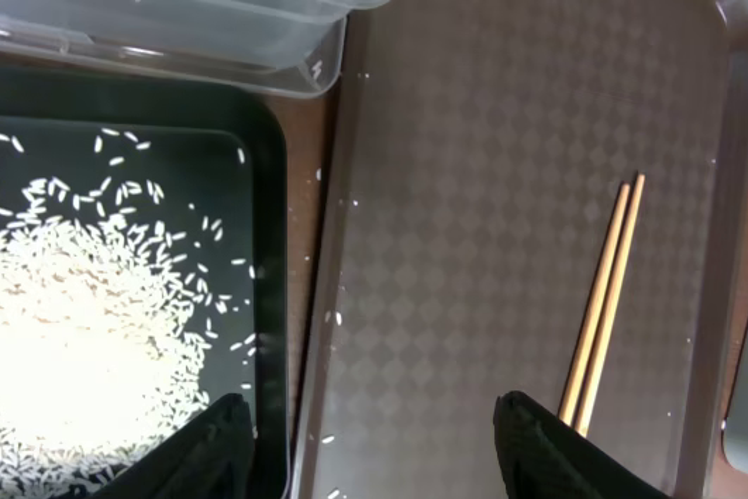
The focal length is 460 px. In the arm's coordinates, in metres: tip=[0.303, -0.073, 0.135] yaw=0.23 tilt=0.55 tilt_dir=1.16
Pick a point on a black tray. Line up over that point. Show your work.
Black tray: pixel (202, 119)
Spot straight below the gripper: (271, 317)
Offset right in the image: about -0.032 m
Offset up in the image: about 0.092 m
Image right, in the arm's axes = (cos(yaw), sin(yaw)) = (cos(0.23), sin(0.23)) = (0.974, 0.228)
Image up, in the arm's axes = (-sin(yaw), cos(yaw)) = (-0.228, 0.974)
Move = offset right * image right + offset up * image up = -0.032 * (0.974, 0.228) + 0.092 * (-0.228, 0.974) = (-0.052, 0.082) m
Goal = tip + move = (0.303, -0.073) + (-0.052, 0.082) = (0.251, 0.009) m
Length of the move = sqrt((-0.052)^2 + 0.082^2) = 0.097 m
Lined up already (within 0.02 m)? 0.097 >= 0.02, so no
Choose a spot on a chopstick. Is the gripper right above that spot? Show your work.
Chopstick: pixel (599, 288)
Spot straight below the gripper: (271, 317)
Offset right in the image: about 0.212 m
Offset up in the image: about 0.009 m
Image right, in the arm's axes = (cos(yaw), sin(yaw)) = (cos(0.23), sin(0.23)) = (0.974, 0.228)
Image up, in the arm's axes = (-sin(yaw), cos(yaw)) = (-0.228, 0.974)
Move = offset right * image right + offset up * image up = 0.212 * (0.974, 0.228) + 0.009 * (-0.228, 0.974) = (0.204, 0.057) m
Goal = tip + move = (0.303, -0.073) + (0.204, 0.057) = (0.507, -0.016) m
Length of the move = sqrt(0.204^2 + 0.057^2) = 0.212 m
Lined up (within 0.02 m)? 0.212 >= 0.02, so no
